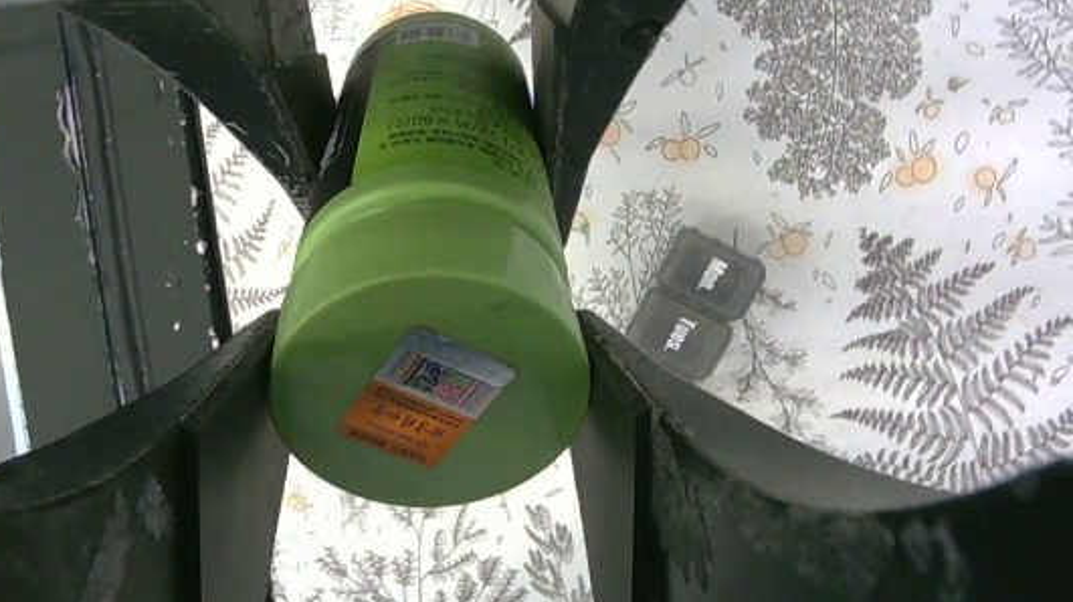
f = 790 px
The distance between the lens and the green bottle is 119mm.
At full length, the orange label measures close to 18mm.
